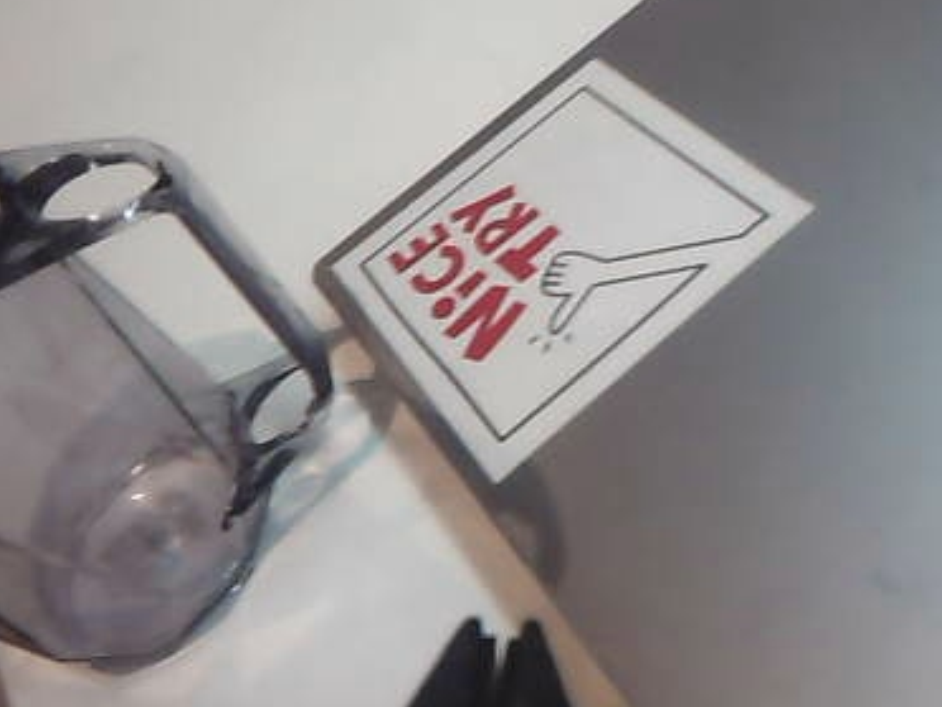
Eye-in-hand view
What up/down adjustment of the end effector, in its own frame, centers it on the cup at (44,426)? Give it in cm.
down: 7.1cm
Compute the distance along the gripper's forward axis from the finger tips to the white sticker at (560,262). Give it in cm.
16.4cm
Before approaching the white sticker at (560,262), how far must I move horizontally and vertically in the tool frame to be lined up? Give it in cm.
left: 0.7cm; down: 6.9cm
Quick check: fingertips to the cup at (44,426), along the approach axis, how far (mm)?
108mm
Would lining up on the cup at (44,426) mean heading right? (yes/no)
no
